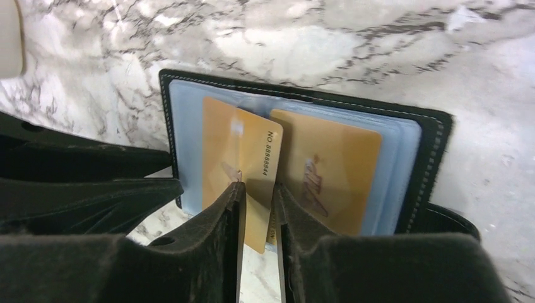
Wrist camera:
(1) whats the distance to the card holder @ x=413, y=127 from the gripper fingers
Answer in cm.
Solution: approx. 8.0 cm
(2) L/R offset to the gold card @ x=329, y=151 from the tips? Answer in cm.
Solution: right: 3.3 cm
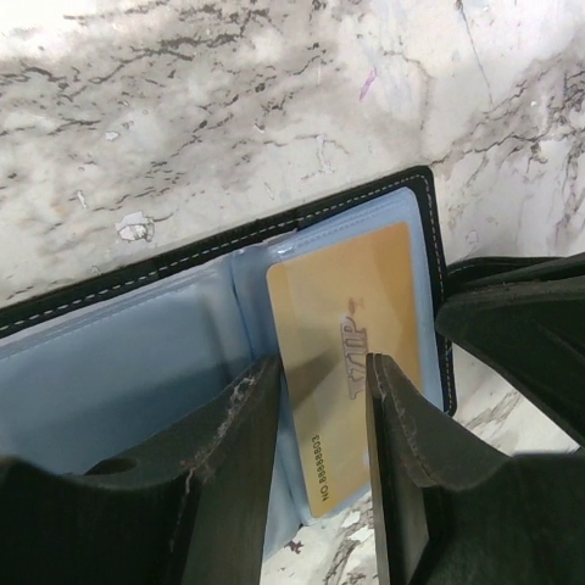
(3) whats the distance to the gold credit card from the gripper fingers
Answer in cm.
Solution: approx. 2.3 cm
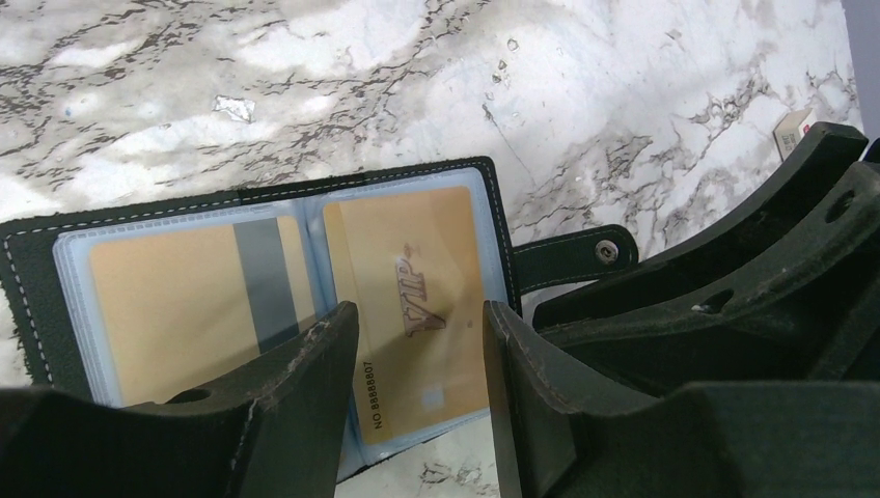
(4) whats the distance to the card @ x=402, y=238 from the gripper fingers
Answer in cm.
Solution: approx. 2.8 cm
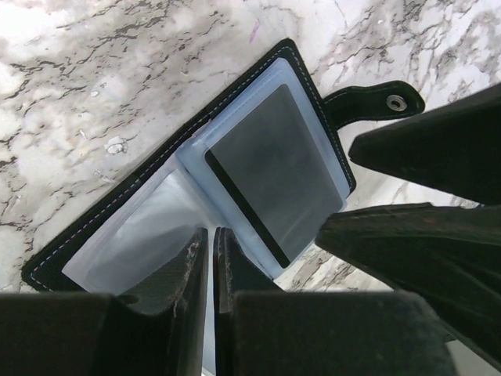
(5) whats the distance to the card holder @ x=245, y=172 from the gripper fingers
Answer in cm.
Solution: approx. 3.3 cm
